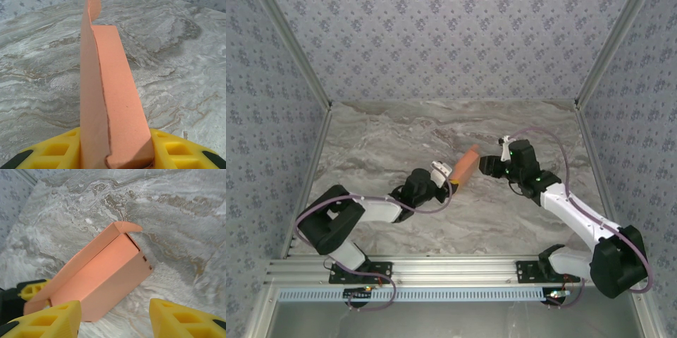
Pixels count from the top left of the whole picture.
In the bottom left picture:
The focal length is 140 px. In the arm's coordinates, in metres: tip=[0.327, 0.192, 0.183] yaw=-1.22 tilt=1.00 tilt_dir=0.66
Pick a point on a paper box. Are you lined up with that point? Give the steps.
Paper box: pixel (103, 275)
Where the gripper would land, going straight down: (158, 316)
Offset right in the image: about -0.045 m
Offset up in the image: about 0.047 m
Image right, in the arm's axes = (cos(yaw), sin(yaw)) = (cos(-1.22), sin(-1.22)) = (0.344, -0.939)
Image up, in the arm's axes = (-sin(yaw), cos(yaw)) = (0.939, 0.344)
Move = offset right * image right + offset up * image up = -0.045 * (0.344, -0.939) + 0.047 * (0.939, 0.344) = (0.029, 0.058) m
New position = tip + move = (0.327, 0.192) + (0.029, 0.058) = (0.356, 0.250) m
Length of the move = sqrt(0.029^2 + 0.058^2) = 0.065 m
Lined up (within 0.02 m)? 0.065 >= 0.02, so no
